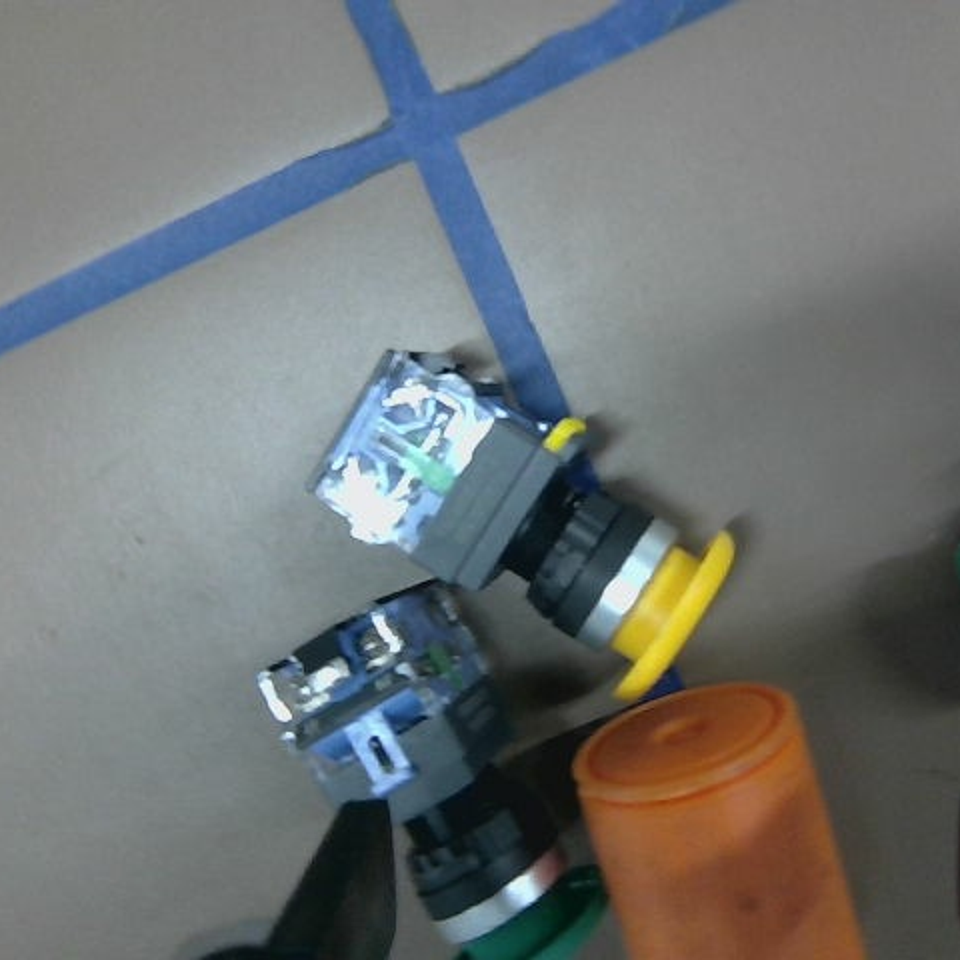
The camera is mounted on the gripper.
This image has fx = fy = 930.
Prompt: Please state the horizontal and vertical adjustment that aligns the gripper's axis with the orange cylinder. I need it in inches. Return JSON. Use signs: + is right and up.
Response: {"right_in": 0.2, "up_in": 0.2}

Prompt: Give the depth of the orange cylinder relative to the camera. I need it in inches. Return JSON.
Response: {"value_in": 6.3}

